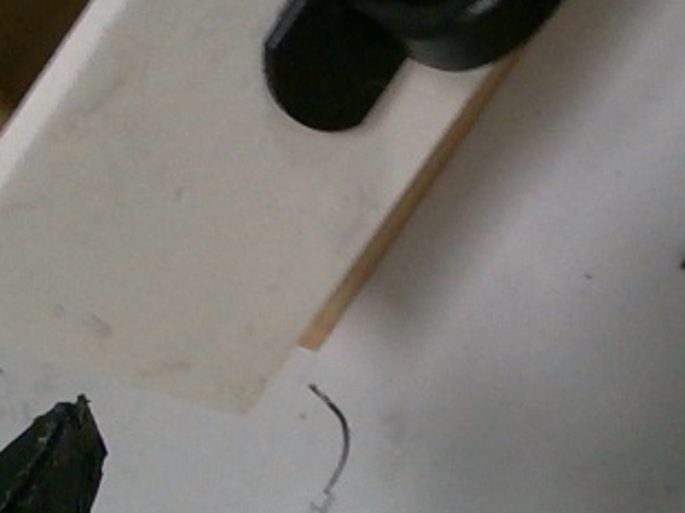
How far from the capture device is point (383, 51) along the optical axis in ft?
0.522

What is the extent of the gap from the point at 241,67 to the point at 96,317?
51 mm

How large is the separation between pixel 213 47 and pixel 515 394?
0.180 metres

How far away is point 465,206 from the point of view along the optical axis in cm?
32.2

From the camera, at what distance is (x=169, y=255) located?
0.521 ft

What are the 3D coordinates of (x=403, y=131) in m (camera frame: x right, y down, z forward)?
(0.012, -0.025, 0.177)

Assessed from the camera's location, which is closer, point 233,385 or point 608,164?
point 233,385

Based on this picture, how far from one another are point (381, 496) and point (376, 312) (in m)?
0.066

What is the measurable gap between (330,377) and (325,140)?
0.183 meters

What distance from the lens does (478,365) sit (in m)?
0.299

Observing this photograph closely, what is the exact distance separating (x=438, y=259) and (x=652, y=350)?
3.42 inches

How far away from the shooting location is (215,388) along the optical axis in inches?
7.20

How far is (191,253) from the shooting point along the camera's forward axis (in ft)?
0.530

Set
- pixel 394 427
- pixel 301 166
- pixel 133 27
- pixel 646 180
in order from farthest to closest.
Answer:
pixel 394 427, pixel 646 180, pixel 301 166, pixel 133 27

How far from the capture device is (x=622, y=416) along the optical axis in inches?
10.33

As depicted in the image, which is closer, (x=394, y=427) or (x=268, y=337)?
(x=268, y=337)

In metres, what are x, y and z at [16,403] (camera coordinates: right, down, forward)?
(-0.168, 0.075, 0.461)

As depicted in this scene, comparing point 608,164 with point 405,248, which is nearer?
point 608,164

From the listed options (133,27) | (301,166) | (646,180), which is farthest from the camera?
(646,180)

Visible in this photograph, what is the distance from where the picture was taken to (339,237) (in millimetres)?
182

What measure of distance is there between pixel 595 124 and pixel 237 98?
18.3 cm

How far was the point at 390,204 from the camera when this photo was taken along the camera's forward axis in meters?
0.186

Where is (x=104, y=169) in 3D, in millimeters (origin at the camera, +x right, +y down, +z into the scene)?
(-39, -14, 143)
